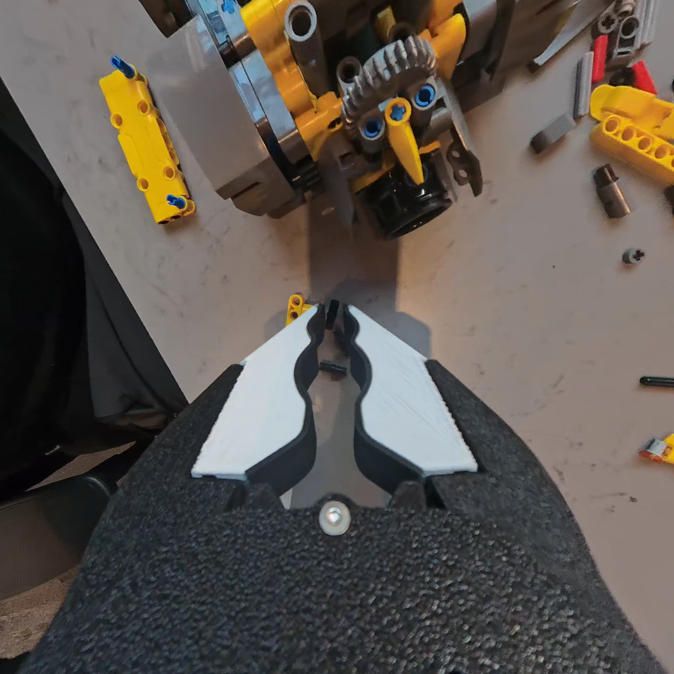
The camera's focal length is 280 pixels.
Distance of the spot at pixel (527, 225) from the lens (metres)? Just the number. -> 0.14
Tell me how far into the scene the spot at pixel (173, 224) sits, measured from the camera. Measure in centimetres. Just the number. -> 16
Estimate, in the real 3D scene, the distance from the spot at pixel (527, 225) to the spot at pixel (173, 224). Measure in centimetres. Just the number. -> 19
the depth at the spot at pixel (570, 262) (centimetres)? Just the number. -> 14
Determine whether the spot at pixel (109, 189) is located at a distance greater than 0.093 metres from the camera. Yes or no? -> yes
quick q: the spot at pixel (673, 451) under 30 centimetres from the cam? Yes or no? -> yes
